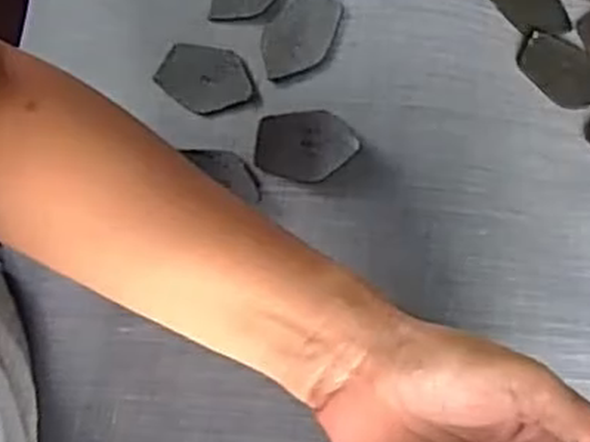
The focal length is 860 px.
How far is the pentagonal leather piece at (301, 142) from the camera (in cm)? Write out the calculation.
Edge pixels: (254, 148), (361, 148)
True span: about 5.4 cm
Apparent span = 361 - 254 = 107 px
Depth = focal length * true span / apparent span = 860 * 5.4 / 107 = 43.4 cm
